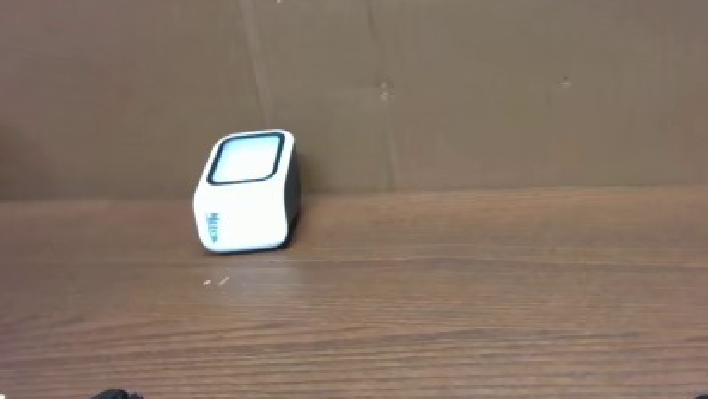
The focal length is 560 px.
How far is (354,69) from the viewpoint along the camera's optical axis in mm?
612

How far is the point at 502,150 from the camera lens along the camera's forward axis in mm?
597

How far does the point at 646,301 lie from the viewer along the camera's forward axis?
15.47 inches

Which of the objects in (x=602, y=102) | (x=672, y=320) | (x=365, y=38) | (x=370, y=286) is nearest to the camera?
(x=672, y=320)

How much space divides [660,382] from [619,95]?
0.317m

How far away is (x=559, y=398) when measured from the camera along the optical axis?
32.4cm

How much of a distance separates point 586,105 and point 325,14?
11.33 inches

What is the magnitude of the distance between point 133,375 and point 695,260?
0.446m

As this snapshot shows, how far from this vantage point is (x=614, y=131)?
0.552 m

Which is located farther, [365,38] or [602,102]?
[365,38]

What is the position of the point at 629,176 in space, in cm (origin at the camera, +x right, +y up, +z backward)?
(29.4, 2.5, -56.5)

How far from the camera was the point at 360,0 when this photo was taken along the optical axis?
22.85 inches

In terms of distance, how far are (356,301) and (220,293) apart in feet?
0.421

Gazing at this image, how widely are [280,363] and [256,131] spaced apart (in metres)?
0.294

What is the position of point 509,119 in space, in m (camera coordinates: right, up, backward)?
(0.166, 0.085, -0.582)

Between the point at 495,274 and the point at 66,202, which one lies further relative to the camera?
the point at 66,202

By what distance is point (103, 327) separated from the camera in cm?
48.3

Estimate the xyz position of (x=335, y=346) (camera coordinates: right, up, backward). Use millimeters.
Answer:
(-12, -107, -408)

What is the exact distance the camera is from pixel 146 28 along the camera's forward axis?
26.45 inches

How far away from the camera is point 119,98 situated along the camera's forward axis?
0.726 m

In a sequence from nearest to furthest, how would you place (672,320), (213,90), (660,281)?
(672,320), (660,281), (213,90)

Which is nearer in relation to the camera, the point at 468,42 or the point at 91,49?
the point at 468,42

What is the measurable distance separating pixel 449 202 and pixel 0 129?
2.049 ft
